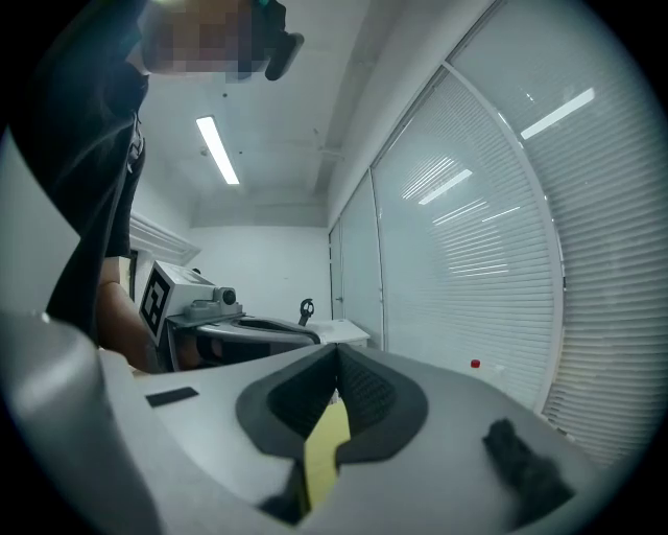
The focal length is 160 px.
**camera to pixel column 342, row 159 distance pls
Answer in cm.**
234.4 cm

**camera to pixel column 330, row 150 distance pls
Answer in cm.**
244.4 cm

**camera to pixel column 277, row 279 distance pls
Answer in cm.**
318.2 cm

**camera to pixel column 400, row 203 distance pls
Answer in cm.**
108.1 cm

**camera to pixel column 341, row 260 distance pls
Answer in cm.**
257.2 cm

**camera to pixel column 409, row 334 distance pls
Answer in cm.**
98.3 cm

